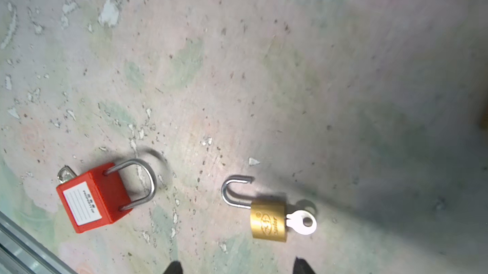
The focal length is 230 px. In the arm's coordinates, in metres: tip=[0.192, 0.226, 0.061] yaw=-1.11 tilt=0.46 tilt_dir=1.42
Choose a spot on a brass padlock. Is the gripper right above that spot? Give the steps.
Brass padlock: pixel (268, 219)
Spot straight below the gripper: (259, 221)
Error right in the picture ≈ 0.005 m
Error up in the picture ≈ 0.002 m
Picture right, in the arm's axes = (cos(yaw), sin(yaw)) = (cos(-1.11), sin(-1.11)) = (0.445, -0.896)
Picture up, in the arm's axes = (-sin(yaw), cos(yaw)) = (0.896, 0.445)
Move = error right * picture right + error up * picture up = 0.005 * (0.445, -0.896) + 0.002 * (0.896, 0.445) = (0.004, -0.004) m
Goal = tip + move = (0.192, 0.226) + (0.004, -0.004) = (0.196, 0.222) m
Distance to move = sqrt(0.004^2 + (-0.004)^2) = 0.006 m
Lined up (within 0.02 m)? 0.006 < 0.02, so yes
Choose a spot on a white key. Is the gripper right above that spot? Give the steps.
White key: pixel (303, 223)
Spot straight below the gripper: (259, 221)
Error right in the picture ≈ 0.024 m
Error up in the picture ≈ -0.002 m
Picture right, in the arm's axes = (cos(yaw), sin(yaw)) = (cos(-1.11), sin(-1.11)) = (0.445, -0.896)
Picture up, in the arm's axes = (-sin(yaw), cos(yaw)) = (0.896, 0.445)
Move = error right * picture right + error up * picture up = 0.024 * (0.445, -0.896) + (-0.002) * (0.896, 0.445) = (0.009, -0.022) m
Goal = tip + move = (0.192, 0.226) + (0.009, -0.022) = (0.201, 0.204) m
Distance to move = sqrt(0.009^2 + (-0.022)^2) = 0.024 m
Lined up (within 0.02 m)? 0.024 >= 0.02, so no
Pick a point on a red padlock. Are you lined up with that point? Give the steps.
Red padlock: pixel (95, 202)
Spot straight below the gripper: (259, 221)
Error right in the picture ≈ -0.115 m
Error up in the picture ≈ -0.004 m
Picture right, in the arm's axes = (cos(yaw), sin(yaw)) = (cos(-1.11), sin(-1.11)) = (0.445, -0.896)
Picture up, in the arm's axes = (-sin(yaw), cos(yaw)) = (0.896, 0.445)
Move = error right * picture right + error up * picture up = -0.115 * (0.445, -0.896) + (-0.004) * (0.896, 0.445) = (-0.055, 0.101) m
Goal = tip + move = (0.192, 0.226) + (-0.055, 0.101) = (0.137, 0.327) m
Distance to move = sqrt((-0.055)^2 + 0.101^2) = 0.115 m
Lined up (within 0.02 m)? 0.115 >= 0.02, so no
